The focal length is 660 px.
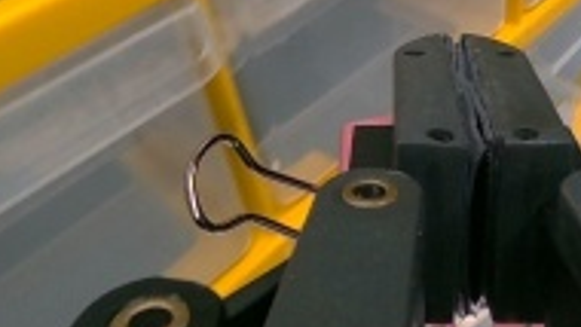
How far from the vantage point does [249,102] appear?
0.538ft

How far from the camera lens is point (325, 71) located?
17.8 centimetres

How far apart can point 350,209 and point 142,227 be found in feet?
0.32

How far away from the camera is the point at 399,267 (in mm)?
65

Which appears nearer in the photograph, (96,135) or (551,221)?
(551,221)

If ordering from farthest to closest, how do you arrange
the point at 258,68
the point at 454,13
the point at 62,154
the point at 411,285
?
the point at 454,13, the point at 258,68, the point at 62,154, the point at 411,285

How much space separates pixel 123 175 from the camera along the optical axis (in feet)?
0.49

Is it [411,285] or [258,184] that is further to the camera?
[258,184]

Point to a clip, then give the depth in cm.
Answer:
(240, 184), 17.6 cm

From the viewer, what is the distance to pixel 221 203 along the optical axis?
175mm

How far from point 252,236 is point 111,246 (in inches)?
1.63

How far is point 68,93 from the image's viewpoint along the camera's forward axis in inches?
4.86

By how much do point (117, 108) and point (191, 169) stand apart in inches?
1.28

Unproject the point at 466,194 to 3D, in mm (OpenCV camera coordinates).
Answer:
(23, 4, 83)

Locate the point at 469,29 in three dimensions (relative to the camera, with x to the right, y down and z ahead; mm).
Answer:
(61, -46, 217)

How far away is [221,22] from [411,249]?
0.08m

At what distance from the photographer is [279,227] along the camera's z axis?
7.37 inches

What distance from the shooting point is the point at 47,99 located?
0.12m
